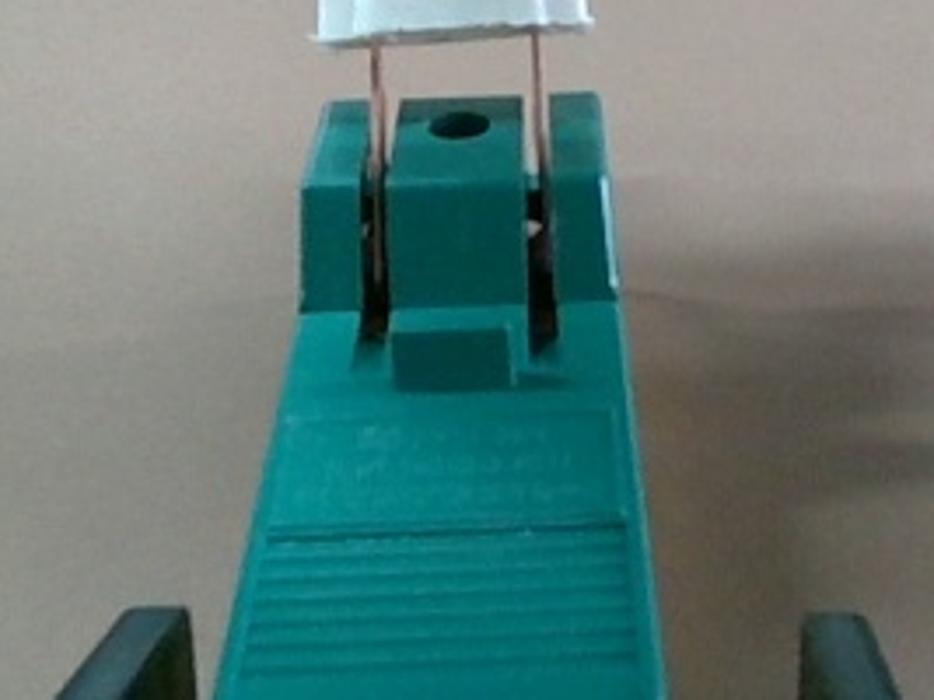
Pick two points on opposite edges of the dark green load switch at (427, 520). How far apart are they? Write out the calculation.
Real span: about 4.3 cm
Endpoints: (250, 529), (645, 511)
Span in pixels = sqrt((645 - 250)^2 + (529 - 511)^2) = 395 px
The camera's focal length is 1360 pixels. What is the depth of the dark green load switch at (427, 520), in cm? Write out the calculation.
Depth = focal length * real span / span in pixels = 1360 * 4.3 / 395 = 14.8 cm
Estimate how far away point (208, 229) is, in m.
0.260
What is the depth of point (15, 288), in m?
0.240
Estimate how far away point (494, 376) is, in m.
0.167
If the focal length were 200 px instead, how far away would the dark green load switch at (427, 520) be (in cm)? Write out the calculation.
Depth = focal length * real span / span in pixels = 200 * 4.3 / 395 = 2.2 cm
